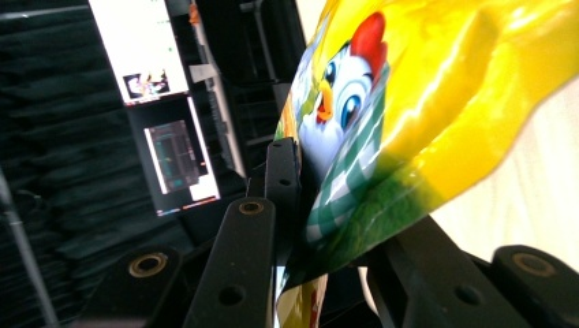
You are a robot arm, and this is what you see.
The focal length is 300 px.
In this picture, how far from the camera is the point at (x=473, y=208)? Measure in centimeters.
Roughly 30.3 cm from the viewpoint.

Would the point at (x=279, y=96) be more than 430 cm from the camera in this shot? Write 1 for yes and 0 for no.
0

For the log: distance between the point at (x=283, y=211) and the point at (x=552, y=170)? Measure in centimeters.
~24.0 cm

